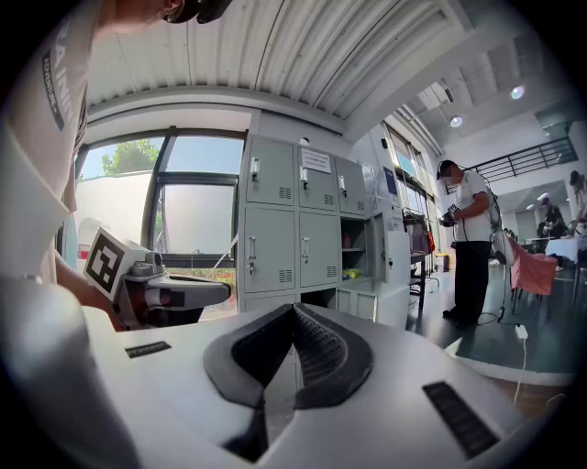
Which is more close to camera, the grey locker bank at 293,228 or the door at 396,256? the grey locker bank
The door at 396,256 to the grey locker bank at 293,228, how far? approx. 913 millimetres
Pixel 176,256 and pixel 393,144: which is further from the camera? pixel 393,144
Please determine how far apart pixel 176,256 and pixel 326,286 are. approx. 1324 millimetres
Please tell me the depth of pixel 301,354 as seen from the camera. approx. 87 millimetres
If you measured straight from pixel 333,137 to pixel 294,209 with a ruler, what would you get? approx. 1479 millimetres
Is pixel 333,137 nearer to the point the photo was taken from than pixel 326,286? no
